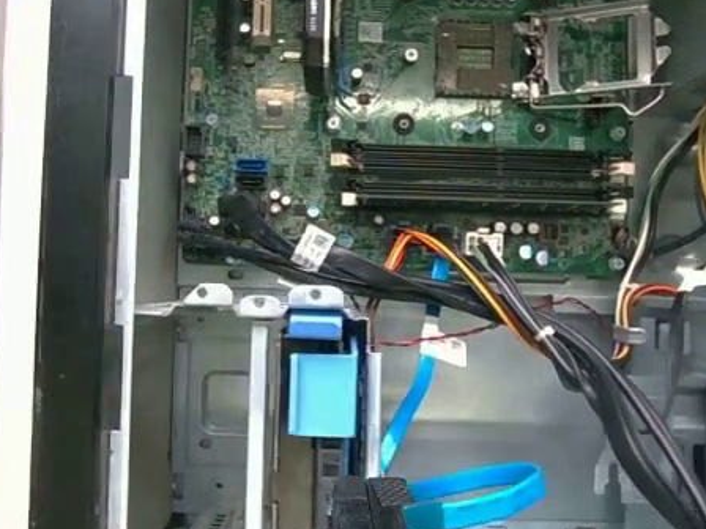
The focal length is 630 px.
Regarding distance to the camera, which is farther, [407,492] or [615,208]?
[615,208]

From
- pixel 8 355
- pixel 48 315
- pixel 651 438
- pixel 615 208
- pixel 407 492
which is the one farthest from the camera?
pixel 8 355

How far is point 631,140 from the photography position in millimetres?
357

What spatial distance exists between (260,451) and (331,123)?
19.8 centimetres

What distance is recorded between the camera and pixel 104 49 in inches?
7.16

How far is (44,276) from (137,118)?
0.179 ft

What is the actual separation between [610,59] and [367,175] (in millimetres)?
150

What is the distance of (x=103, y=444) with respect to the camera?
0.182 m

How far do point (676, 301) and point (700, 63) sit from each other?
4.48 inches

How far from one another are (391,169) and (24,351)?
0.233m

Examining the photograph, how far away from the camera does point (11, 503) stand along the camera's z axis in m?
0.346

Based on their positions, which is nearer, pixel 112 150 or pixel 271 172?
pixel 112 150

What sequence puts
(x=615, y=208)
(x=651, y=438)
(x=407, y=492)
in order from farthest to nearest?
(x=615, y=208)
(x=651, y=438)
(x=407, y=492)

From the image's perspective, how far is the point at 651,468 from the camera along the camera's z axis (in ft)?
0.780

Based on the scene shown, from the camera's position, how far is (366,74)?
344 mm

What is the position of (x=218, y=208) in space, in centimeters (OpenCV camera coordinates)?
(-6.7, -2.8, 30.9)

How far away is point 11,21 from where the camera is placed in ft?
1.169

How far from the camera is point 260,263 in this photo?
28.5 centimetres

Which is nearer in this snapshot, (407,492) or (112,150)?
(407,492)

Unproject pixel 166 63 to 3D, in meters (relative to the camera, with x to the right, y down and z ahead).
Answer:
(-0.090, -0.097, 0.297)

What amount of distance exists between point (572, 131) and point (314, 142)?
0.142m

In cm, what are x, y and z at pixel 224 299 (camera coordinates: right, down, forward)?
(-4.1, 1.1, 19.7)

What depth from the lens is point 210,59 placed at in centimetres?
34.0
